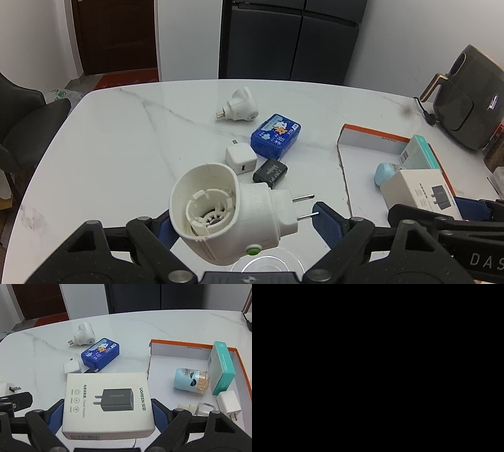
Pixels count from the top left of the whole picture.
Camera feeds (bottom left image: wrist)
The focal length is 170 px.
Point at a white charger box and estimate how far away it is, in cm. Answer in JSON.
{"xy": [107, 402], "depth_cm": 12.6}
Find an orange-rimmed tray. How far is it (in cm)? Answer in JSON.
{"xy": [248, 388], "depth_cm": 25.3}
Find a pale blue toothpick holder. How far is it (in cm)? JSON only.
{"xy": [191, 382], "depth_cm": 30.0}
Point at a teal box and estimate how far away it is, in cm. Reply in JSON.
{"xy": [221, 368], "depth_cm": 27.1}
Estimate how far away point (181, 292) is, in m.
1.249
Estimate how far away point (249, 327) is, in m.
0.447
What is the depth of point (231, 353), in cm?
34.2
